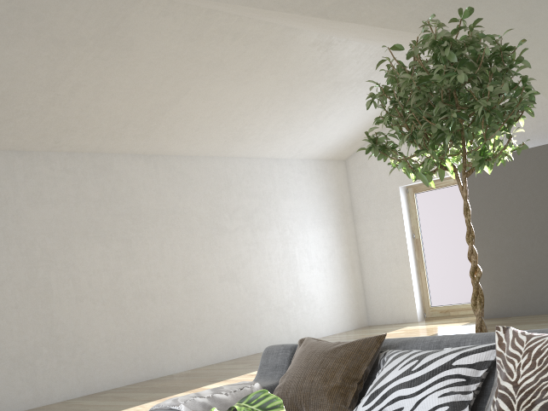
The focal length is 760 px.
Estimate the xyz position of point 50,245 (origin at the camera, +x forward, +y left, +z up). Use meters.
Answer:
(8.59, 2.47, -0.45)

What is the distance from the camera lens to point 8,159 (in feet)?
27.7

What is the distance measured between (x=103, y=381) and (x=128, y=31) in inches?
154

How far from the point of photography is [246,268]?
10621mm

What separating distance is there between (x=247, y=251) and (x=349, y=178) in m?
2.72

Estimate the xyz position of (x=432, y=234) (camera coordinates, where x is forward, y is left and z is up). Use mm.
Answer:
(11716, -2480, -455)

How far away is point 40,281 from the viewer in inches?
332

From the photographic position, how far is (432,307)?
11708 mm

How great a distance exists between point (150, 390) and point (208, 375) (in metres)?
0.83

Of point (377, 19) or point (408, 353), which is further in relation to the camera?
point (377, 19)

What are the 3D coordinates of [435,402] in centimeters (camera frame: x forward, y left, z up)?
(250, -55, -67)

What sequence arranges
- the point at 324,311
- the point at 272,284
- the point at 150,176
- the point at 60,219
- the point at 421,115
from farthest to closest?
the point at 324,311, the point at 272,284, the point at 150,176, the point at 60,219, the point at 421,115

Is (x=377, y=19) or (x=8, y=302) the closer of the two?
(x=377, y=19)

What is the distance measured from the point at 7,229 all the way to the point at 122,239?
142 centimetres

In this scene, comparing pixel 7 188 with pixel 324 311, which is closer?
pixel 7 188

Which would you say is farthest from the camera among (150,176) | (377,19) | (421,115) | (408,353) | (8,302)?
(150,176)

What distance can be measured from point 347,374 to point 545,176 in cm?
777

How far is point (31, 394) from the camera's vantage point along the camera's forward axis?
319 inches

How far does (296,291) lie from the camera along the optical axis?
11251 millimetres

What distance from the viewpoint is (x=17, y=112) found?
7932 millimetres

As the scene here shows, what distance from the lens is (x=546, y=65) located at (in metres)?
6.90

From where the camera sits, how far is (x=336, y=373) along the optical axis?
2940mm

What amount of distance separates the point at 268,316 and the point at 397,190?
297 centimetres
